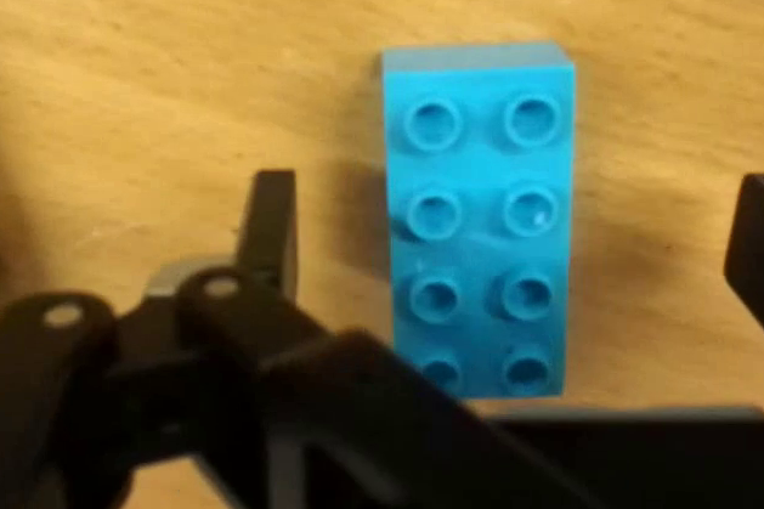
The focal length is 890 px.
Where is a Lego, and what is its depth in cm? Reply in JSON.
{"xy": [476, 97], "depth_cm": 15.8}
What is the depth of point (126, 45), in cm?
17.8
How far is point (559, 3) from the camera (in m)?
0.172
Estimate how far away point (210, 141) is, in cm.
18.5
